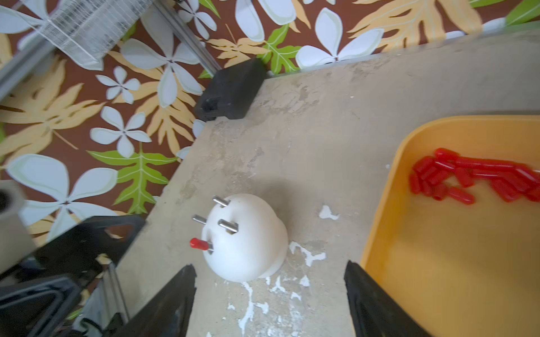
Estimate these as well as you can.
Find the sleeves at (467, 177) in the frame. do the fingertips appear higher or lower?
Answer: lower
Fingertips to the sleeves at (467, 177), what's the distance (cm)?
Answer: 25.9 cm
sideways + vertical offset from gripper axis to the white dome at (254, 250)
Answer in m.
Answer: 0.020 m to the left, then 0.101 m down
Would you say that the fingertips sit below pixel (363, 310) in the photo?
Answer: no
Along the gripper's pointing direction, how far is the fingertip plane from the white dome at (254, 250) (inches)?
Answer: 4.1 in
